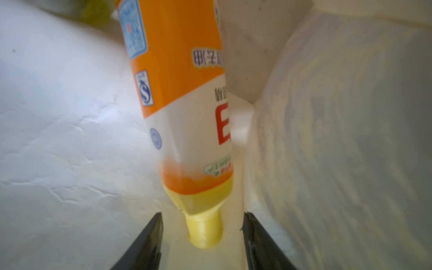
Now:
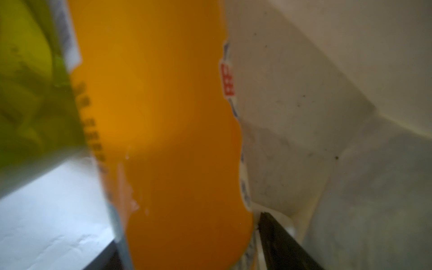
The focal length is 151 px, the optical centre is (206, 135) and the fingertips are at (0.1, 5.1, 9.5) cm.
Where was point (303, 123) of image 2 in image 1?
[262, 23]
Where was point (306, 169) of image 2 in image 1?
[263, 65]
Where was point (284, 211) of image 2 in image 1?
[248, 100]
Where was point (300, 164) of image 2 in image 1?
[259, 60]
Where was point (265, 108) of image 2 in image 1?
[235, 6]
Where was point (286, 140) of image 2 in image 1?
[249, 36]
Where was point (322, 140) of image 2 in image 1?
[275, 39]
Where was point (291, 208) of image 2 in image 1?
[252, 98]
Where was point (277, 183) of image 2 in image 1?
[242, 77]
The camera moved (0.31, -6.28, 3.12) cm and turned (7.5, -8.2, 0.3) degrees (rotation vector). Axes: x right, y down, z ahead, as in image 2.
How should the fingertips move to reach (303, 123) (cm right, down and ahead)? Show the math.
Match in image 1: (262, 23)
Lens distortion: small, but non-square pixels can throw off triangulation
Depth ≈ 9.6 cm
Right of the camera = (x - centre x) · depth / focal length = (303 - 206) · 9.6 / 151 = 6.2 cm
Down from the camera = (y - centre y) · depth / focal length = (123 - 135) · 9.6 / 151 = -0.8 cm
Offset = (right, down, depth) - fingertips = (6.2, -0.8, 9.6) - (0.1, 5.1, 9.5) = (6.1, -5.9, 0.1) cm
Would closing now pinch that exact spot? no
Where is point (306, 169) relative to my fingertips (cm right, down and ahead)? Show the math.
Match in image 1: (263, 65)
Lens distortion: small, but non-square pixels can throw off triangulation
Depth ≈ 10.3 cm
Right of the camera = (x - centre x) · depth / focal length = (306 - 206) · 10.3 / 151 = 6.8 cm
Down from the camera = (y - centre y) · depth / focal length = (169 - 135) · 10.3 / 151 = 2.3 cm
Offset = (right, down, depth) - fingertips = (6.8, 2.3, 10.3) - (0.1, 5.1, 9.5) = (6.7, -2.8, 0.8) cm
Would closing now pinch that exact spot? no
